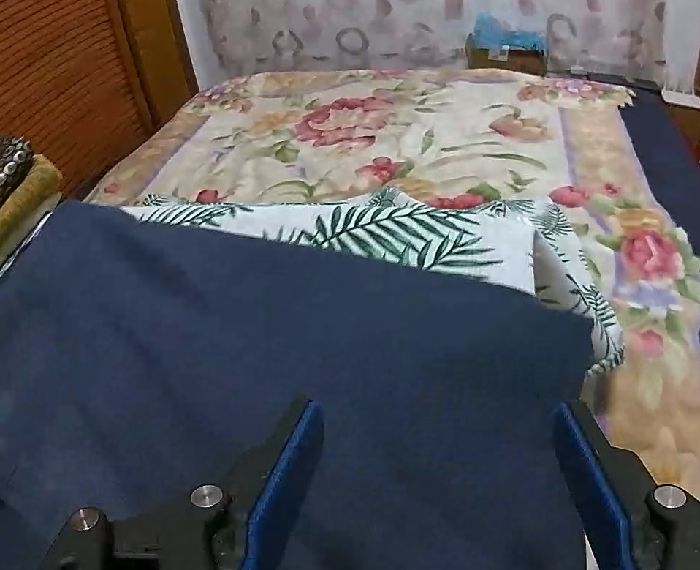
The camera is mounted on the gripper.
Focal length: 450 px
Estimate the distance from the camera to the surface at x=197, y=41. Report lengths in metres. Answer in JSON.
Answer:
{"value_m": 2.01}
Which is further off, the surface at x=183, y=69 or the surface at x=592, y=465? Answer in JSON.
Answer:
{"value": "surface at x=183, y=69"}
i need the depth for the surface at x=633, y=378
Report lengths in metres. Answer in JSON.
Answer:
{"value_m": 0.44}
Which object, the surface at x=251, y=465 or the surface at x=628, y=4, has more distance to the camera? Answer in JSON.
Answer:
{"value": "surface at x=628, y=4"}
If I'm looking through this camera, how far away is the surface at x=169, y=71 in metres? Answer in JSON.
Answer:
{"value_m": 1.27}
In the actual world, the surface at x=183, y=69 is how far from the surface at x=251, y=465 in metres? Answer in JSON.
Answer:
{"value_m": 1.56}
